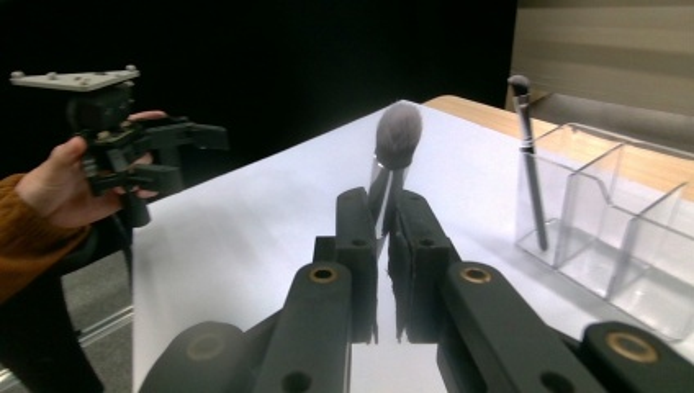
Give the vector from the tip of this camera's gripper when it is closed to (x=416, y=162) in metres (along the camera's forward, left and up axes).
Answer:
(0.365, -0.085, 0.050)

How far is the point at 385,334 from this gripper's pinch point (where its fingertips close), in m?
0.20

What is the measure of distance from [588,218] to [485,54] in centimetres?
115.4

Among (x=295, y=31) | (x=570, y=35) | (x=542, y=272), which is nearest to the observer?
(x=542, y=272)

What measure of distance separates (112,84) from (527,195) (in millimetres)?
380

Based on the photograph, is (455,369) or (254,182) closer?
(455,369)

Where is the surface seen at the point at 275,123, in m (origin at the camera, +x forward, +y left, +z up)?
(0.946, 0.188, 0.191)

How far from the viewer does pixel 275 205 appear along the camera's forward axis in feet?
1.51

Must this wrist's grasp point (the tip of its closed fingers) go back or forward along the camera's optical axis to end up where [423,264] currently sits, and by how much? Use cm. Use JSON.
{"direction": "back", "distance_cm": 3.8}

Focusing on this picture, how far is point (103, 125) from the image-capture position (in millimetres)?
323

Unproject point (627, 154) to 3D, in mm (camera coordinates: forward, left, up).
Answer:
(259, -206, 30)

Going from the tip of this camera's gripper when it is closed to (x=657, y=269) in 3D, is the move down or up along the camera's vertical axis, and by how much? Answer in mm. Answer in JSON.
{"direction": "down", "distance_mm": 39}

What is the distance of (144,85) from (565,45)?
143.9 cm

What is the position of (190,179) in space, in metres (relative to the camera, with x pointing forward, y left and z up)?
(0.886, 0.389, 0.040)

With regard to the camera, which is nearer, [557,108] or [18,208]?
[18,208]

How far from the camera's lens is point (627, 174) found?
26.3 centimetres

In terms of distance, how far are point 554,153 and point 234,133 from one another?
77.5cm

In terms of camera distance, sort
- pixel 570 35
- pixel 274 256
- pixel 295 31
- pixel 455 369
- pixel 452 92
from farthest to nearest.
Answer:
pixel 570 35, pixel 452 92, pixel 295 31, pixel 274 256, pixel 455 369

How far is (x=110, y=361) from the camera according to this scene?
3.766ft

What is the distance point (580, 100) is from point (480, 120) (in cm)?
157.7

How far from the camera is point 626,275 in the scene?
23.7cm

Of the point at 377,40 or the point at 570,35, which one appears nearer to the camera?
the point at 377,40

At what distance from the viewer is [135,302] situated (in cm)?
36.8

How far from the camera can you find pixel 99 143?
31.9 centimetres

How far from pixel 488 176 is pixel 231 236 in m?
0.31

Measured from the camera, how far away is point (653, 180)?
0.25m

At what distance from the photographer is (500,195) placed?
0.39m
